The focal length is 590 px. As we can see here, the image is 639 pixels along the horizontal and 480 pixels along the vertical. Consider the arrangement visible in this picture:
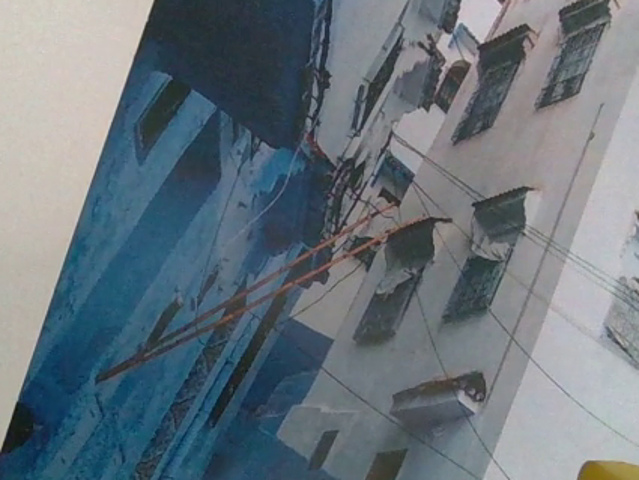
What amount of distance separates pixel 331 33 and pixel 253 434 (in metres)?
0.080

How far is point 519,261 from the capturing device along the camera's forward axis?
0.146 m

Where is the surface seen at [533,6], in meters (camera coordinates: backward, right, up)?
(-0.148, 0.051, 0.055)

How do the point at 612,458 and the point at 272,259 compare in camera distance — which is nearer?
the point at 272,259

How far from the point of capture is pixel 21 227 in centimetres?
8.9

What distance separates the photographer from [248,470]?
0.110 meters

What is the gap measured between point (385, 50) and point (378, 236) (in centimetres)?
3.9

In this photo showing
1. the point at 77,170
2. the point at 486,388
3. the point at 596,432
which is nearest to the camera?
the point at 77,170

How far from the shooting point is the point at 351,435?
12.2 cm

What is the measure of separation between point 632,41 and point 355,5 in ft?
0.290

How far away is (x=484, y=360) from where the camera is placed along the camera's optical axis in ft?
0.462

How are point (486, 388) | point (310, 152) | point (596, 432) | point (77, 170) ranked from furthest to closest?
point (596, 432) > point (486, 388) > point (310, 152) > point (77, 170)

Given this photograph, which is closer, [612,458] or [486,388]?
[486,388]

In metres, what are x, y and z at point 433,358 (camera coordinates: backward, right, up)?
(-0.133, 0.025, -0.027)

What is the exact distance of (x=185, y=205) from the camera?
0.341 ft

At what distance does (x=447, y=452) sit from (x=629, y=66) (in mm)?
113

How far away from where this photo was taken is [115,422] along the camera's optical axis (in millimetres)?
98

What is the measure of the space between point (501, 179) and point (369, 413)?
63mm

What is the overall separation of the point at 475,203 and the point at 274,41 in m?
0.059

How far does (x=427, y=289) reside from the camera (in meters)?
0.132

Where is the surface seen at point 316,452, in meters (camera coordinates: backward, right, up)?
(-0.118, -0.001, -0.043)

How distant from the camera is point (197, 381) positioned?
0.105m

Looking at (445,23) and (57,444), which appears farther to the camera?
(445,23)
